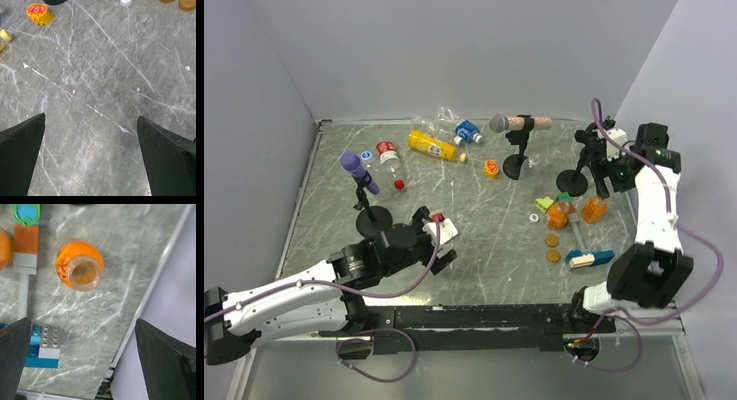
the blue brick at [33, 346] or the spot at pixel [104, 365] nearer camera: blue brick at [33, 346]
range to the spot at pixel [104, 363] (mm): 411
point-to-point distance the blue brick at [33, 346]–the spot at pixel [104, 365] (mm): 165
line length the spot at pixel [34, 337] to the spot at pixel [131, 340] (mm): 197
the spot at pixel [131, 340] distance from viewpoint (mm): 410
